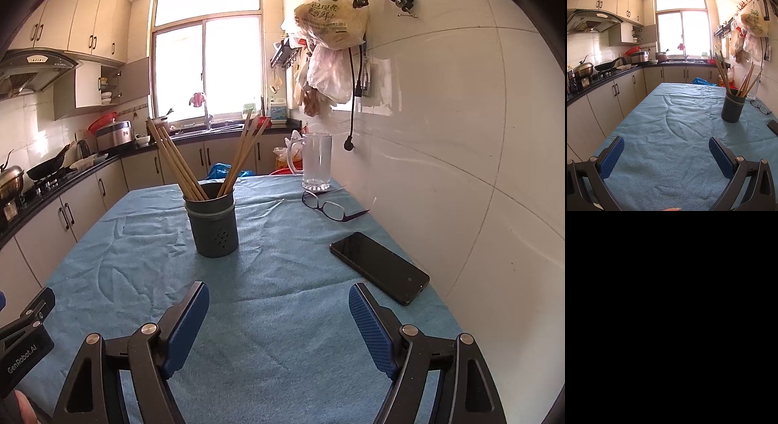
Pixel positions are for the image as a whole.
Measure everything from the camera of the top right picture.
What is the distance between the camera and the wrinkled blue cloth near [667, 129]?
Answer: About 29.0 centimetres from the camera.
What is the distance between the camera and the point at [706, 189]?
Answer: About 12.9 centimetres from the camera.
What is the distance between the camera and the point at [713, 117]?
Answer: About 34.0 centimetres from the camera.
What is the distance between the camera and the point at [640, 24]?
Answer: About 146.6 centimetres from the camera.
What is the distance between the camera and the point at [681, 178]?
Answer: About 15.7 centimetres from the camera.
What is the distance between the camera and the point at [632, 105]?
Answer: About 138.0 centimetres from the camera.
